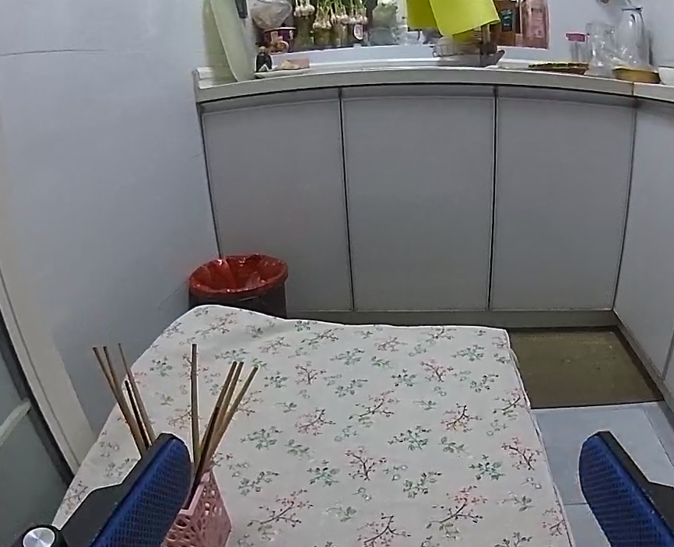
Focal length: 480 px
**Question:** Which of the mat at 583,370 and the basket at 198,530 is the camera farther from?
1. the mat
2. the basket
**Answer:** 1

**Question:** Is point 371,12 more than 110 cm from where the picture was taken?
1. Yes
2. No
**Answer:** 1

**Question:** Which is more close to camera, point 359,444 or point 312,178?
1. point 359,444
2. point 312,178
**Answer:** 1

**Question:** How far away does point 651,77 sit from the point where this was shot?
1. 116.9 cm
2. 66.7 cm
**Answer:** 1

